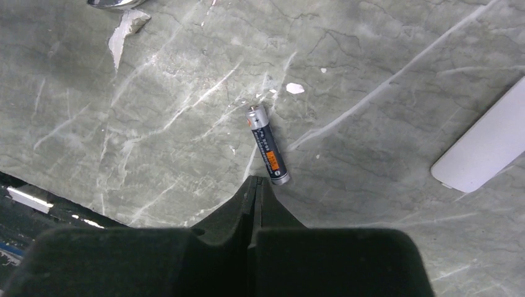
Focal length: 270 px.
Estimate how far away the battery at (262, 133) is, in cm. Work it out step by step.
Real span ≈ 4.5 cm
Edge pixels: (252, 105), (281, 184)
Apparent span = √((281 - 252)² + (184 - 105)²) = 84 px
Depth = focal length · real span / apparent span = 270 · 4.5 / 84 = 14.5 cm
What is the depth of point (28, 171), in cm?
17.1
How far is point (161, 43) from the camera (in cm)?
12.6
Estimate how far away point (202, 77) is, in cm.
13.1
